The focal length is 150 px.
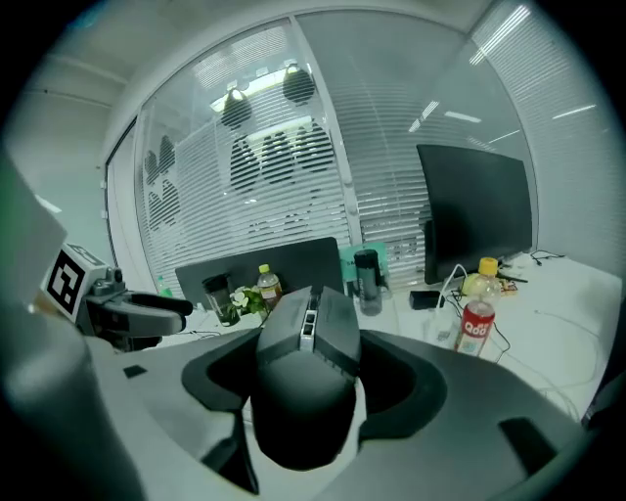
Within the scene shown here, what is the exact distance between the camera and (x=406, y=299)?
39.8cm

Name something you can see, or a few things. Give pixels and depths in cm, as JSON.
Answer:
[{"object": "dark grey computer mouse", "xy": [307, 377], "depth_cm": 7.4}]

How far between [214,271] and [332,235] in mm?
496

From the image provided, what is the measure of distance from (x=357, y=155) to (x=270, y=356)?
0.571m

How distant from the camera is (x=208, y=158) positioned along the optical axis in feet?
1.734

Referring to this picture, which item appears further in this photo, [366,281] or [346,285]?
[346,285]

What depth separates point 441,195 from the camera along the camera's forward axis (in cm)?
28.7

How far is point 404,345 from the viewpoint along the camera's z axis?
0.227 ft

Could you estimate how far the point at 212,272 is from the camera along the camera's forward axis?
0.549 m

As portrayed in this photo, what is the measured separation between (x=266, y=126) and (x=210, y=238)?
0.542 metres

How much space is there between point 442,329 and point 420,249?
1.111ft

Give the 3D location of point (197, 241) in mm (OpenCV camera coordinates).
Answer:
(-560, -72, 609)

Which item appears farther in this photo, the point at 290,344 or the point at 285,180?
the point at 285,180

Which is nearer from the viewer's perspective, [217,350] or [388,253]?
[217,350]

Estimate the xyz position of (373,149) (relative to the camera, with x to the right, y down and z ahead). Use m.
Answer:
(0.209, -0.370, 0.424)

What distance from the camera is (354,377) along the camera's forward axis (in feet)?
0.235

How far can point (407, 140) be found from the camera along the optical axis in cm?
39.7

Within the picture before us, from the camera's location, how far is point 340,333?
0.294ft
